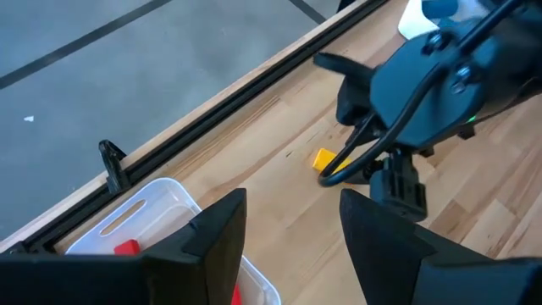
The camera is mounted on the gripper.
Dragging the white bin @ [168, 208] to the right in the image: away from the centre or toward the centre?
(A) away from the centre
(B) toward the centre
(B) toward the centre
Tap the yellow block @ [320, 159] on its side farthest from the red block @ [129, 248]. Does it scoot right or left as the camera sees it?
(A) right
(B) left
(B) left
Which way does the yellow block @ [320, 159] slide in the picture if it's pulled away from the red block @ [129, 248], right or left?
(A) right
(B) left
(A) right
